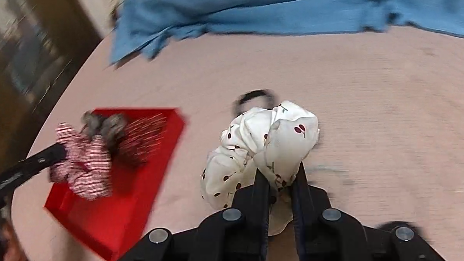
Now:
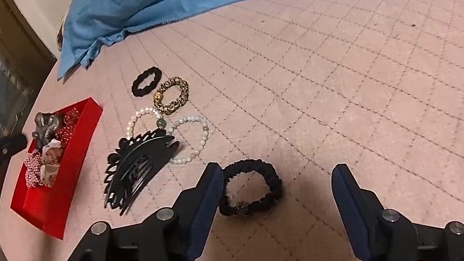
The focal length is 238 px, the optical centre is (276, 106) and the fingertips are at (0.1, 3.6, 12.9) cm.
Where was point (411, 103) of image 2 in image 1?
out of view
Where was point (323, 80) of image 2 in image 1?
[451, 150]
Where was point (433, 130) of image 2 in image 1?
out of view
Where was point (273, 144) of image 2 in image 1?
[416, 205]
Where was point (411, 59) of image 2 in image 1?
out of view
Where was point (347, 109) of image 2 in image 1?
out of view
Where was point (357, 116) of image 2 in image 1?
out of view
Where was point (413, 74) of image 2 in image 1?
out of view
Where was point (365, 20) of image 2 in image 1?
out of view
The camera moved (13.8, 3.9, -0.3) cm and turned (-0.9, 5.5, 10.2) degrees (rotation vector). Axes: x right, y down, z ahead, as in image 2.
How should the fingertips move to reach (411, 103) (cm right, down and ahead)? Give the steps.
Same point in image 1: out of view, so can't triangulate
Estimated depth: about 19.1 cm
Right of the camera: about 12.3 cm
Down from the camera: about -0.3 cm
Offset = (right, down, depth) - fingertips = (12.3, -0.3, 19.1) - (0.1, 3.6, 12.9) = (12.2, -3.9, 6.2) cm
Between the fingers? no
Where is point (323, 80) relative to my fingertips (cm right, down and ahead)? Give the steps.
Same point in image 1: (451, 150)
Lens distortion: too large to triangulate
Estimated depth: about 23.9 cm
Right of the camera = (x - centre x) * depth / focal length = (323 - 276) * 23.9 / 238 = 4.7 cm
Down from the camera = (y - centre y) * depth / focal length = (80 - 106) * 23.9 / 238 = -2.6 cm
Offset = (right, down, depth) - fingertips = (4.7, -2.6, 23.9) - (0.1, 3.6, 12.9) = (4.6, -6.2, 11.0) cm
Between the fingers? no
